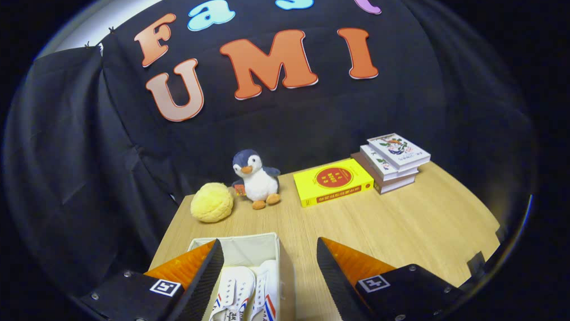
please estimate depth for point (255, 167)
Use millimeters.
600 millimeters
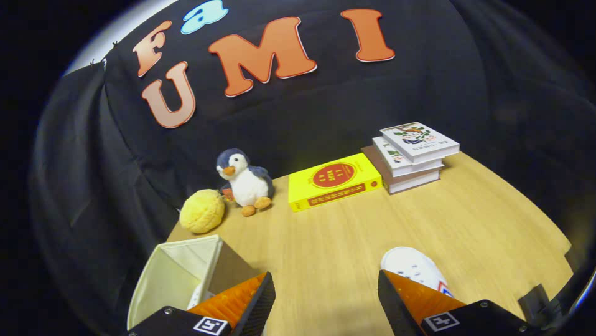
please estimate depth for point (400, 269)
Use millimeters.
246 millimeters
